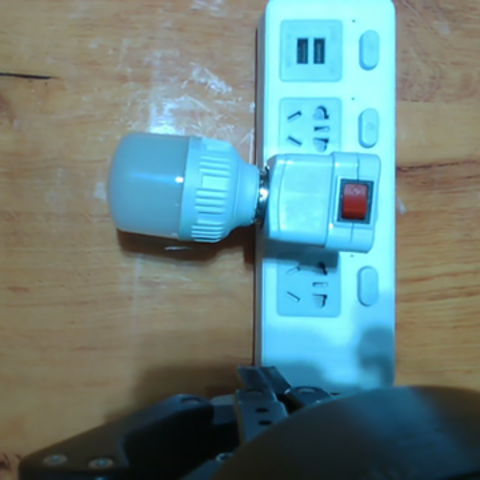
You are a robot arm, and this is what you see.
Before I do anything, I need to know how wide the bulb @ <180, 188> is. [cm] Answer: 4.7 centimetres
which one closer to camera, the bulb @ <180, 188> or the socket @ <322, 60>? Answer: The bulb
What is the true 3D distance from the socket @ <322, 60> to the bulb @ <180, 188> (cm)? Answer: 12.2 centimetres
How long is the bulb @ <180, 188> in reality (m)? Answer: 0.073 metres
